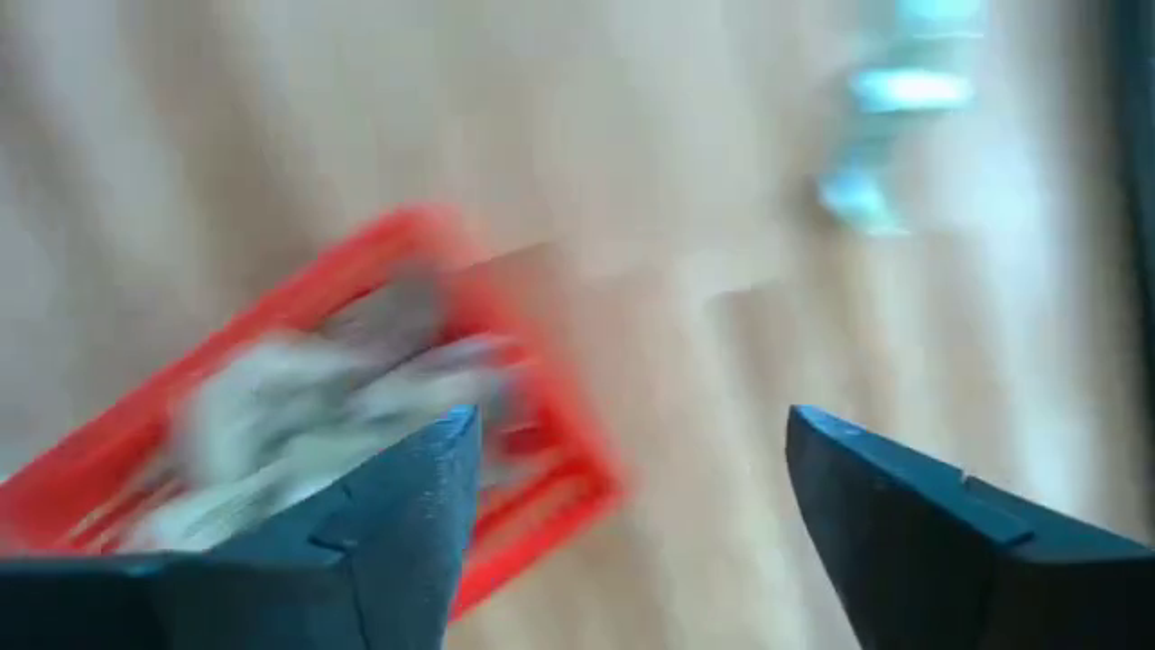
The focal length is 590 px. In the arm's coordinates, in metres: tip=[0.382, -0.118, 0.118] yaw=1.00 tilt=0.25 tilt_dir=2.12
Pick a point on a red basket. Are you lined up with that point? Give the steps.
Red basket: pixel (535, 513)
Where the gripper would land: (580, 330)
Gap right in the image ~ -0.020 m
Gap up in the image ~ -0.057 m
Image right, in the arm's axes = (cos(yaw), sin(yaw)) = (cos(1.00), sin(1.00)) = (0.540, 0.841)
Image up, in the arm's axes = (-sin(yaw), cos(yaw)) = (-0.841, 0.540)
Move = gap right * image right + gap up * image up = -0.020 * (0.540, 0.841) + (-0.057) * (-0.841, 0.540) = (0.037, -0.048) m
Goal = tip + move = (0.382, -0.118) + (0.037, -0.048) = (0.419, -0.166) m
Distance to move = sqrt(0.037**2 + (-0.048)**2) = 0.061 m
Lined up (within 0.02 m)? 0.061 >= 0.02, so no
